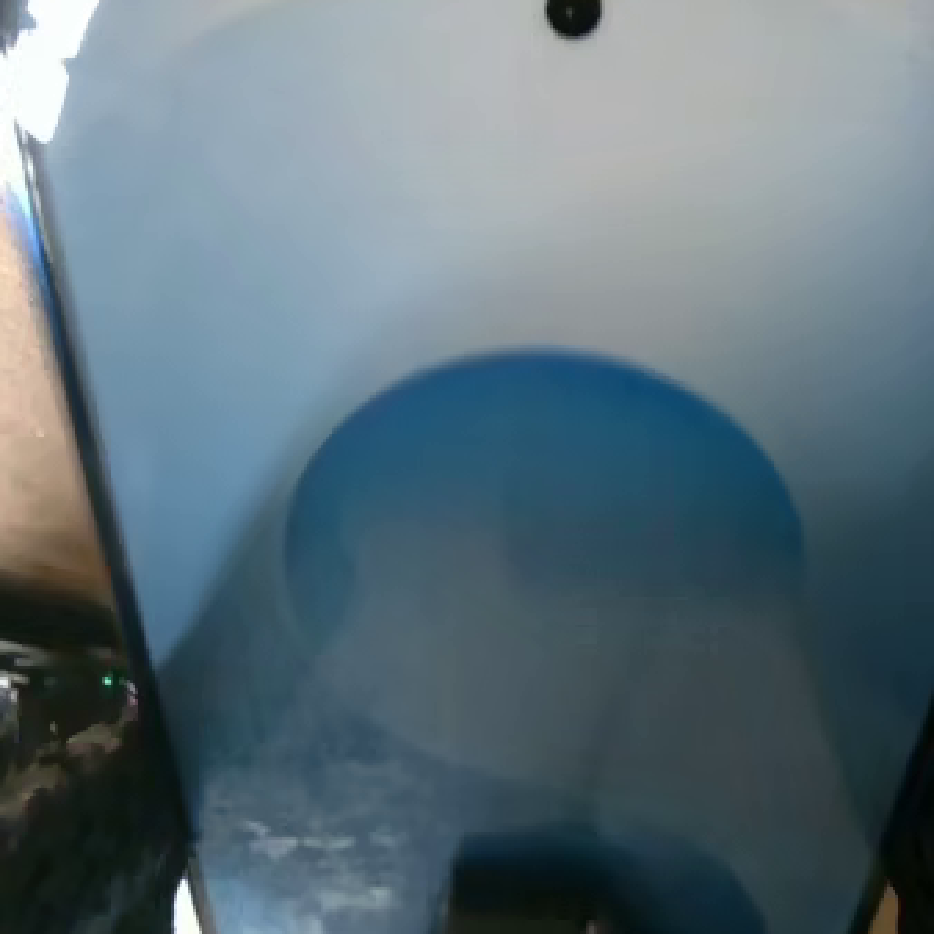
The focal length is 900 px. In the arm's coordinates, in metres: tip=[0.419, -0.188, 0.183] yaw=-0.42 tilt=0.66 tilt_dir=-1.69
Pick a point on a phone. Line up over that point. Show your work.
Phone: at (573, 252)
Going straight down, the gripper lands at: (546, 764)
Error right in the image ≈ 0.008 m
Error up in the image ≈ 0.052 m
Image right, in the arm's axes = (cos(yaw), sin(yaw)) = (cos(-0.42), sin(-0.42)) = (0.913, -0.408)
Image up, in the arm's axes = (-sin(yaw), cos(yaw)) = (0.408, 0.913)
Move = error right · image right + error up · image up = 0.008 · (0.913, -0.408) + 0.052 · (0.408, 0.913) = (0.029, 0.044) m
New position = tip + move = (0.419, -0.188) + (0.029, 0.044) = (0.448, -0.144) m
Distance to move = √(0.029² + 0.044²) = 0.053 m
Lined up before moving (within 0.02 m)? 0.053 ≥ 0.02, so no
